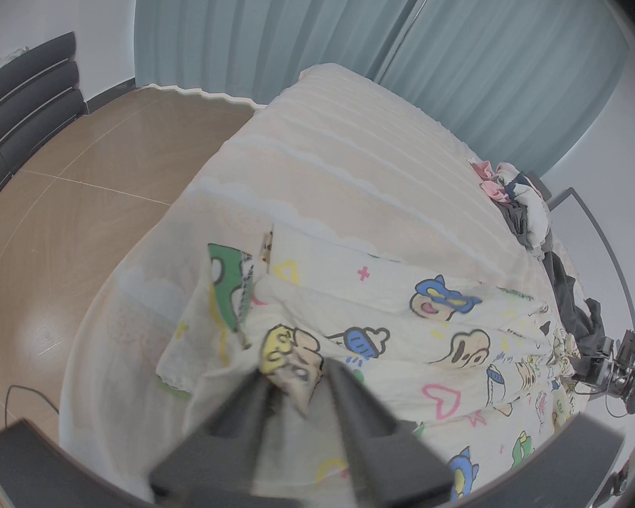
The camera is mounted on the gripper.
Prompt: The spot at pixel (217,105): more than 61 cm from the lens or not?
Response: Yes.

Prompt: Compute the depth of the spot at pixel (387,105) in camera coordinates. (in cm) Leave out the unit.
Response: 49.8

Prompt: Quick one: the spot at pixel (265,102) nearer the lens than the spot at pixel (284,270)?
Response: No.

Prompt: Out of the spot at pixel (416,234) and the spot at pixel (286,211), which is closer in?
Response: spot at pixel (286,211)

